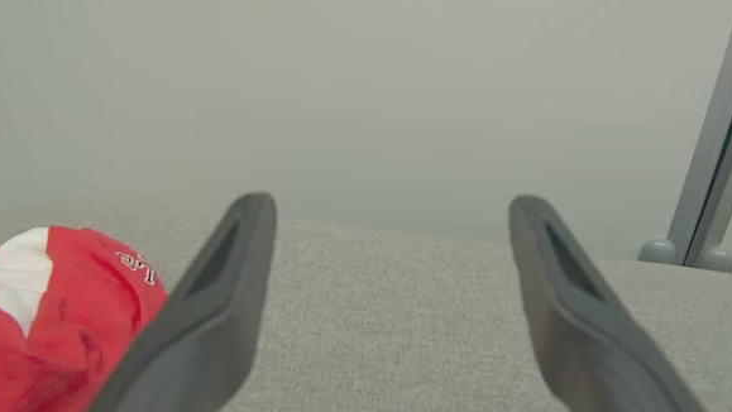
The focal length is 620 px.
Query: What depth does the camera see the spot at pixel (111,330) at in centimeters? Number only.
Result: 28.1
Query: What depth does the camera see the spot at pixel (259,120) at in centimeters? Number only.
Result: 74.3
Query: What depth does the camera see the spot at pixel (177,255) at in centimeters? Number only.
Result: 40.1
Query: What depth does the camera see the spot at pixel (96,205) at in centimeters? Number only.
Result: 48.3
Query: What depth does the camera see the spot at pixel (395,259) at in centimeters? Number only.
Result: 41.0
